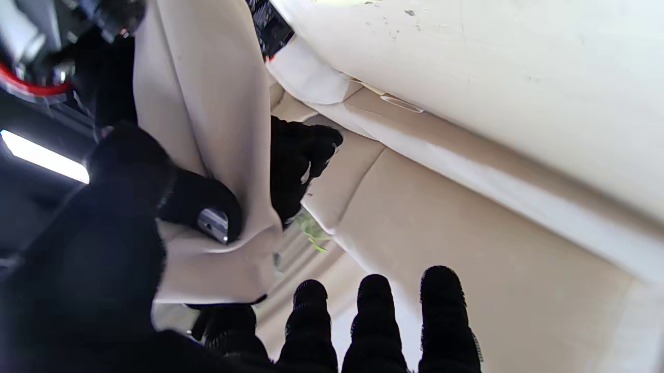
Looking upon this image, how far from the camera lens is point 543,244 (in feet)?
1.213

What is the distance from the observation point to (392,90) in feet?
2.137

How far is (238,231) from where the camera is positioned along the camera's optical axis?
0.128m

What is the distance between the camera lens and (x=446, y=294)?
4.77 inches

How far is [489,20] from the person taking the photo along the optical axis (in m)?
0.292

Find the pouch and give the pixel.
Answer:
(207, 103)

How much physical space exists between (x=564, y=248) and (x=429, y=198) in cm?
18.6

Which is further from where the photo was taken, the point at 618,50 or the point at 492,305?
the point at 492,305

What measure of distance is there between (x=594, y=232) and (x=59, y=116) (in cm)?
482.7

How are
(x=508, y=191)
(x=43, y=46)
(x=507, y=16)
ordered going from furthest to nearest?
(x=508, y=191) → (x=507, y=16) → (x=43, y=46)

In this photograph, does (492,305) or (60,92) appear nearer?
(60,92)

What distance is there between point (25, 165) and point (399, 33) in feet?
13.754

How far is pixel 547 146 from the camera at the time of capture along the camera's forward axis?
380mm

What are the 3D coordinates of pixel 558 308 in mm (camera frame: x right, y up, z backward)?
(282, -137, -328)

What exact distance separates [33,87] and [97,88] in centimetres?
3.2

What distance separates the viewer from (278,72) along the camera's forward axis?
892 millimetres

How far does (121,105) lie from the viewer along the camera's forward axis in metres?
0.135

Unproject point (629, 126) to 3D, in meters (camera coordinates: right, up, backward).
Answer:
(0.293, 0.061, -0.260)
